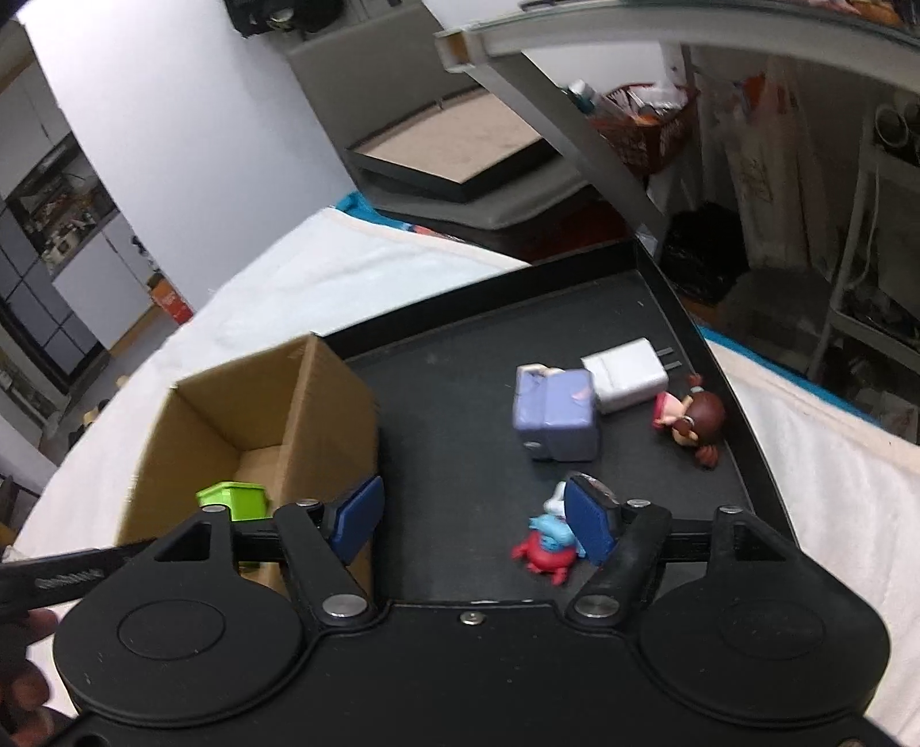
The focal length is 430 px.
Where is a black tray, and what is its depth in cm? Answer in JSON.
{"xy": [439, 361], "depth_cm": 32.3}
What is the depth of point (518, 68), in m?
0.30
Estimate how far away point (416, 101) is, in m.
0.74
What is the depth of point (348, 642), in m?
0.05
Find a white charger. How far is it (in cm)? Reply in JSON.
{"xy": [627, 374], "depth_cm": 23.7}
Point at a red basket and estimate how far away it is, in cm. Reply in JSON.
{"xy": [647, 149], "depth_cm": 42.3}
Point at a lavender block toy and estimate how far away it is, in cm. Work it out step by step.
Pixel: (554, 411)
Edge pixels: (556, 368), (556, 460)
Span in the image = 460 - 368 = 92 px
Physical span ~ 5.1 cm
Depth = focal length * physical span / span in the image = 430 * 5.1 / 92 = 23.8 cm
